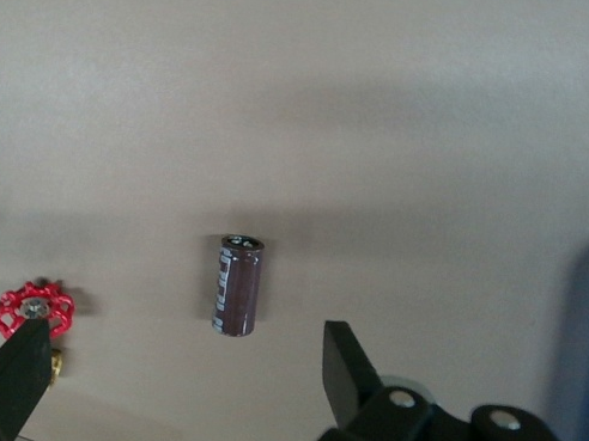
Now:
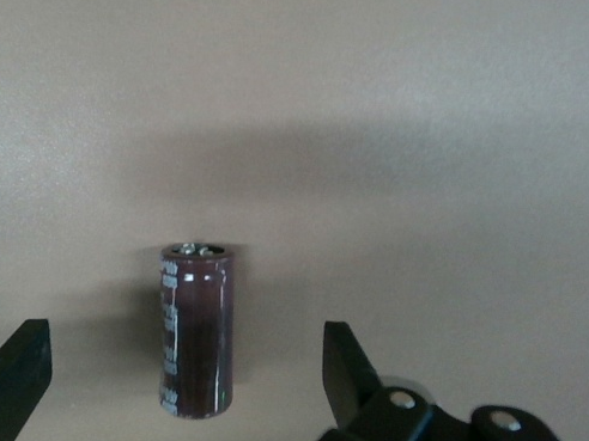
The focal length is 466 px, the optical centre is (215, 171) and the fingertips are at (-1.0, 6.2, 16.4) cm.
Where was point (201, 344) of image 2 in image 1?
[239, 297]
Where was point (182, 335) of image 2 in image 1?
[228, 291]
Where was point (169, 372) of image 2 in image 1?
[219, 309]
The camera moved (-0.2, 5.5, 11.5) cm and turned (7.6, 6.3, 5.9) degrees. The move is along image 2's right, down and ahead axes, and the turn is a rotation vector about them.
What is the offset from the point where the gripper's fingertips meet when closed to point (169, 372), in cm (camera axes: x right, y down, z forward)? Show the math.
Match in image 1: (219, 309)
Lens distortion: small, but the shift is too small to rely on once the turn is undone
Depth by eye ≈ 17.5 cm
Right of the camera = (x − centre x) × depth ÷ focal length = (169 − 215) × 17.5 ÷ 466 = -1.7 cm
Down from the camera = (y − centre y) × depth ÷ focal length = (372 − 171) × 17.5 ÷ 466 = 7.5 cm
Offset = (right, down, depth) − fingertips = (-1.7, 7.5, 17.5) − (-1.0, 6.2, 16.4) = (-0.7, 1.3, 1.1) cm
Between the fingers? maybe
